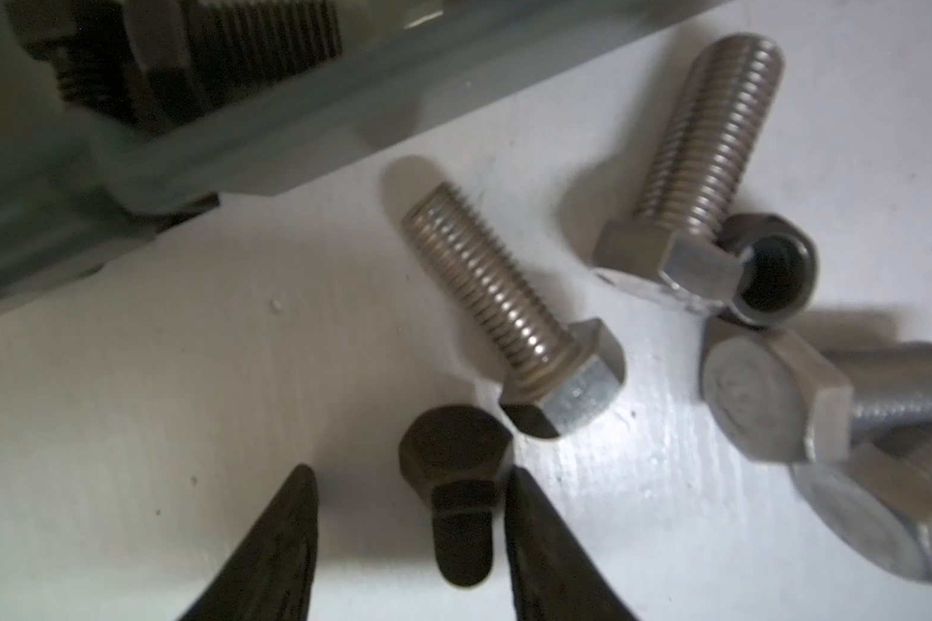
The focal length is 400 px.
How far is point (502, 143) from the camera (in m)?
0.088
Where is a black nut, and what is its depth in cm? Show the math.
Location: (775, 251)
Endpoints: (766, 213), (771, 326)
Span in the image = sqrt((771 - 766)^2 + (326 - 213)^2) = 113 px
Actual span ≈ 2.2 cm
Distance from the camera = focal length * actual span / span in the image = 400 * 2.2 / 113 = 7.8 cm
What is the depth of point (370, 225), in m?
0.091
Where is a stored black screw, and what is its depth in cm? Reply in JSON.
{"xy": [66, 24], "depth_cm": 6.8}
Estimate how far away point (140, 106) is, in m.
0.079
